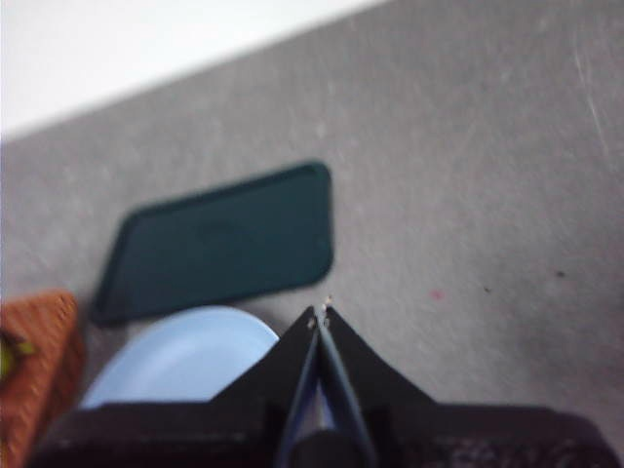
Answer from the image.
* **camera depth of point (x=118, y=381) (inches):** 15.4
* **sensor-to-point (x=90, y=190) distance (inches):** 24.4
* **depth of point (x=103, y=393) (inches):** 15.1
* **point (x=104, y=34) distance from lens (inches):** 27.7
* **point (x=216, y=90) z distance from camera (inches):** 26.5
* **point (x=373, y=38) distance from viewpoint (inches):** 23.8
* **point (x=106, y=26) z distance from camera (inches):** 27.3
